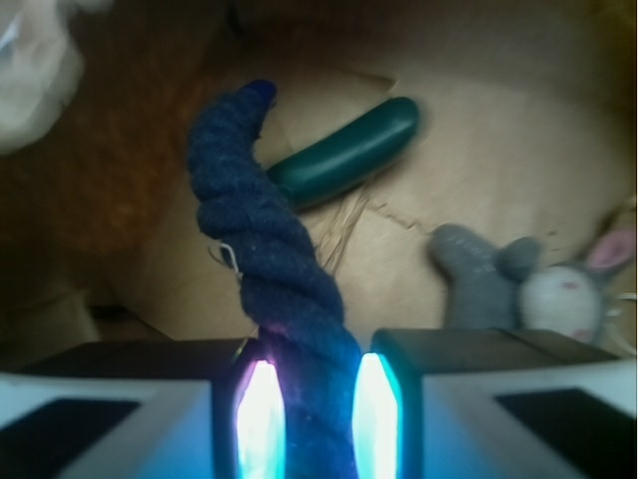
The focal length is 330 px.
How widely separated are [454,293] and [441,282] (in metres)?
0.015

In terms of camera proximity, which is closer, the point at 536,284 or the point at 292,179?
the point at 536,284

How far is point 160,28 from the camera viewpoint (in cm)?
12.1

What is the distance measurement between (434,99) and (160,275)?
152 millimetres

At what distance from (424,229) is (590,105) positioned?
0.305 feet

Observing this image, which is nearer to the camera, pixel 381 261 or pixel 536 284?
pixel 536 284

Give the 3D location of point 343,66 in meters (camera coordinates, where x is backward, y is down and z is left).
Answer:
(-0.154, -0.085, -0.019)

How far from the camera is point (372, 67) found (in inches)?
5.97

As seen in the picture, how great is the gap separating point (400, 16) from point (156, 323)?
0.181 m

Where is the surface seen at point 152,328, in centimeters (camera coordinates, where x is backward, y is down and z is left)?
(-15.7, 4.1, 7.3)

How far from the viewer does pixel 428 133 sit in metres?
0.147

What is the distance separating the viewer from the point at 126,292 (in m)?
0.157

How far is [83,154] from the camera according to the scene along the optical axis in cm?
12.3

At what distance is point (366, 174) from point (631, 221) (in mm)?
109

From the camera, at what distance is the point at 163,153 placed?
154 millimetres

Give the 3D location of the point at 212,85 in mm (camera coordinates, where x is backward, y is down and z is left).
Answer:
(-160, -79, 45)

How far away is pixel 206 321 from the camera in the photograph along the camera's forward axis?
15.1 centimetres

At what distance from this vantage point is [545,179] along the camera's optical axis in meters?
0.137

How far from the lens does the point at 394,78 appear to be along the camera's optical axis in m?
0.150

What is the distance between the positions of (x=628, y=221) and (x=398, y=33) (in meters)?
0.125

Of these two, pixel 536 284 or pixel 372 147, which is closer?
pixel 536 284
